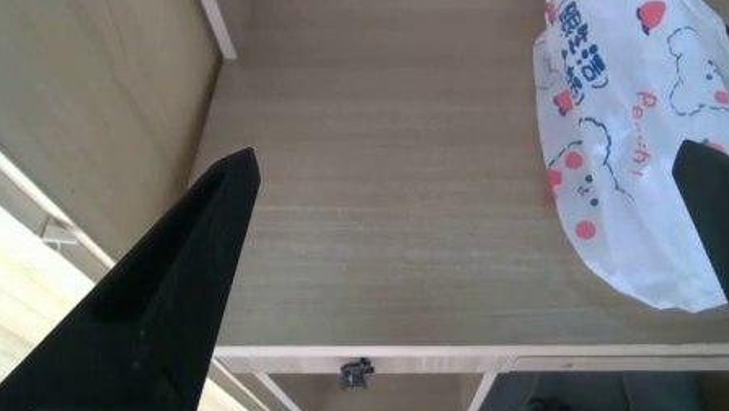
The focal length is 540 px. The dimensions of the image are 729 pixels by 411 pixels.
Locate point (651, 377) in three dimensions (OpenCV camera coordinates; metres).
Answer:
(0.590, 0.355, 1.067)

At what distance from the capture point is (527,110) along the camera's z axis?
0.554 metres

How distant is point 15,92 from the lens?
0.339 metres

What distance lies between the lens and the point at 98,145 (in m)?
0.426

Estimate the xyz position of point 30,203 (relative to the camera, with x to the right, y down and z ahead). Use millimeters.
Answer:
(-219, -2, 373)

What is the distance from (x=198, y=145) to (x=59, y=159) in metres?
0.208

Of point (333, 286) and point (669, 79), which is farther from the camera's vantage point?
point (333, 286)

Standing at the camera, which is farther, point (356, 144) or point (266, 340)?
point (356, 144)

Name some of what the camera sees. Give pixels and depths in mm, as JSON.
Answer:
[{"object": "bag", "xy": [627, 160], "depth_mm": 417}]

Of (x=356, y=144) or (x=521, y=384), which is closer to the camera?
(x=356, y=144)

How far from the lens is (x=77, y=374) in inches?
3.02

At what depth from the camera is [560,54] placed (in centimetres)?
48.9

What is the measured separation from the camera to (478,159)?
52.6cm

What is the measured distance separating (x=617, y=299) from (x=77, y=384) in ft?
1.473

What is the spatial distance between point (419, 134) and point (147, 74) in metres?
0.258

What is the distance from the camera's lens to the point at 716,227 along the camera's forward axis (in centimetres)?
10.4

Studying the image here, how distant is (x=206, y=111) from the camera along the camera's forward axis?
60.0cm

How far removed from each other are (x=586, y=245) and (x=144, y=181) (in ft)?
1.264
